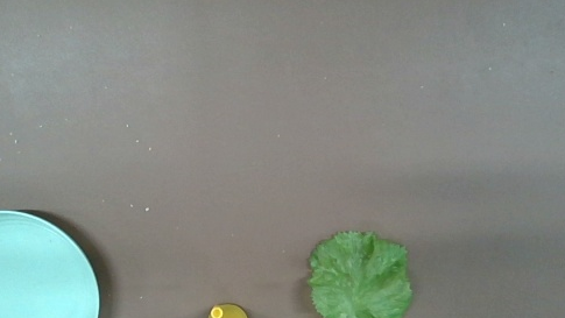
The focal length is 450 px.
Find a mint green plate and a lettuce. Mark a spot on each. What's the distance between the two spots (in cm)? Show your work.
Mint green plate: pixel (12, 288), depth ~ 52.7 cm
Lettuce: pixel (361, 291), depth ~ 50.5 cm
Difference across the image ~ 40.5 cm
Depth difference = 52.7 - 50.5 = 2.2 cm
Total distance = sqrt(difference across the image**2 + depth difference**2) = sqrt(40.5**2 + 2.2**2) = 40.6 cm
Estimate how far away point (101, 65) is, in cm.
48.5
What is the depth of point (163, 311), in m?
0.53
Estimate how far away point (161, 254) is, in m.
0.52
